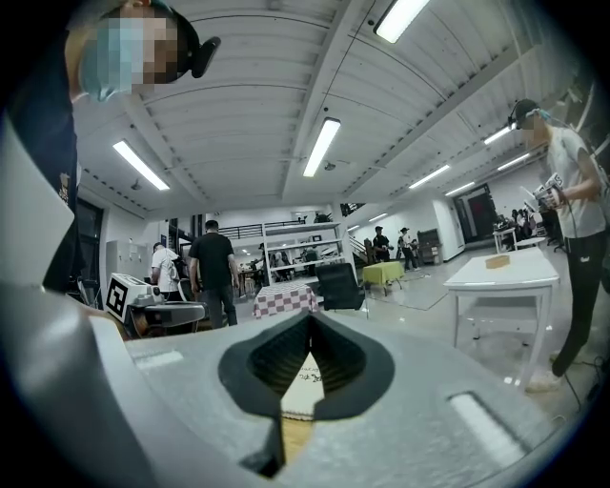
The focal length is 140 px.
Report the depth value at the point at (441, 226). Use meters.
Roughly 3.748 m from the viewpoint.

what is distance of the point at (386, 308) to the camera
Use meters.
Estimated at 2.241 m.

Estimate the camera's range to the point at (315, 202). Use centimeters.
Its depth is about 406.9 cm.

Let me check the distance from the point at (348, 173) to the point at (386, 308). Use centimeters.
304.7 cm or so.

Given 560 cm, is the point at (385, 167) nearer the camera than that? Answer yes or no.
yes

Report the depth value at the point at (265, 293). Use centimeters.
I'd estimate 161.3 cm.

